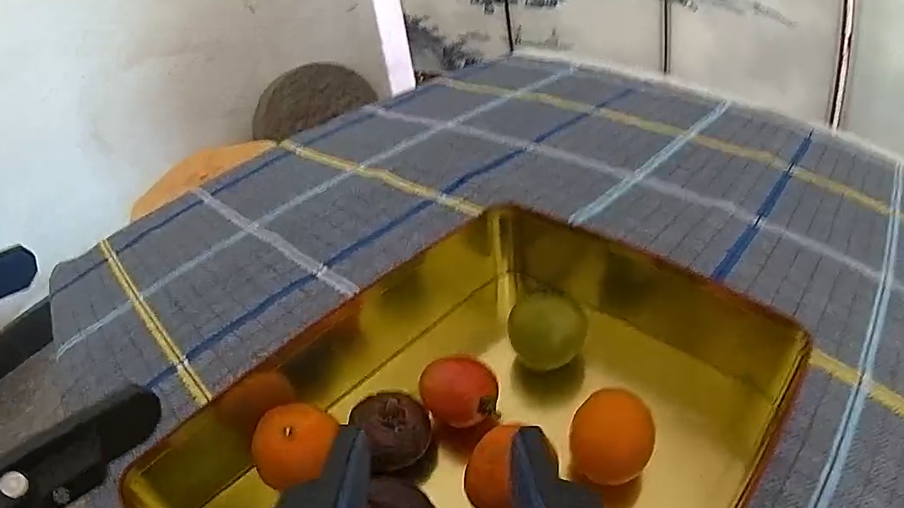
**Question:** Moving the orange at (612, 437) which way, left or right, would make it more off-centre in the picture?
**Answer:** right

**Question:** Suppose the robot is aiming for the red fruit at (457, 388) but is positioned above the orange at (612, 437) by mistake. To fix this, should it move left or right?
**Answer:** left

